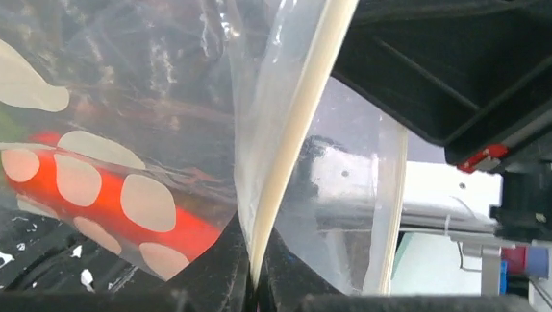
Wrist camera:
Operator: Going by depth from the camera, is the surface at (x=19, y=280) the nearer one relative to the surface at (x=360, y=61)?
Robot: no
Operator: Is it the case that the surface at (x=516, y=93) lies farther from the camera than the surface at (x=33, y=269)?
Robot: no
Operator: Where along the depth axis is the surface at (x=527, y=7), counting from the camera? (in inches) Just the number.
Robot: 5.2
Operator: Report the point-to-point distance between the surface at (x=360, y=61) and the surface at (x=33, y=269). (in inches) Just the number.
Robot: 13.1
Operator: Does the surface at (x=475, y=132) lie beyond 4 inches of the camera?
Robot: yes
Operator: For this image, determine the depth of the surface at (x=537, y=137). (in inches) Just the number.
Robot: 5.9
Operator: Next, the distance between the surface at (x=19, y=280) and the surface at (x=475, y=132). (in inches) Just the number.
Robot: 14.2
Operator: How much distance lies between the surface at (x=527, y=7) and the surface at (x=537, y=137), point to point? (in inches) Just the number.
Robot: 1.8
